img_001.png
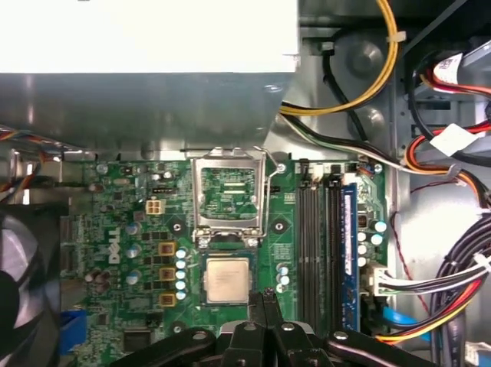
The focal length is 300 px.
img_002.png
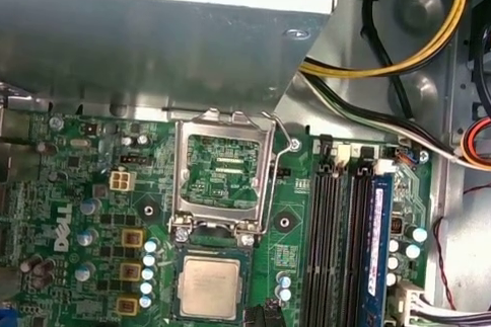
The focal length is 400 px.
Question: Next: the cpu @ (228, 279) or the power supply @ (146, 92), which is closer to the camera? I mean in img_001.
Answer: Going with the power supply.

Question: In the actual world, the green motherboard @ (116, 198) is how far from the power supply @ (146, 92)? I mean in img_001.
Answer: Roughly 14.3 centimeters.

